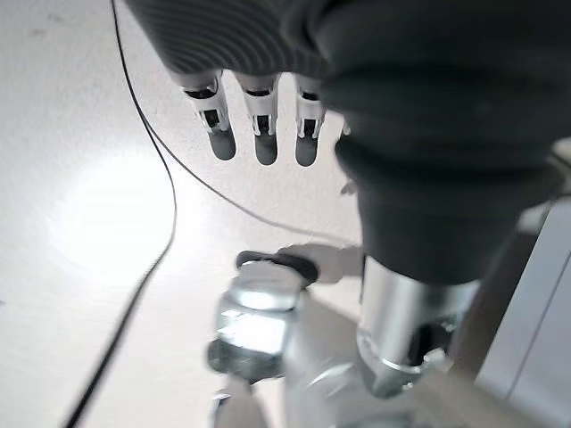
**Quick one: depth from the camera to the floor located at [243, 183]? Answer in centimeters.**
Roughly 68.5 cm.

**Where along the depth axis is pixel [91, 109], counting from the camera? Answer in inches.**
I'd say 24.4 in.

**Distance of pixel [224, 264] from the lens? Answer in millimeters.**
Depth: 645 mm.

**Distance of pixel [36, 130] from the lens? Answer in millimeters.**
It's 605 mm away.

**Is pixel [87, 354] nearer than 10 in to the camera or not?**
No.

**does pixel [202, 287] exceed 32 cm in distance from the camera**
Yes.

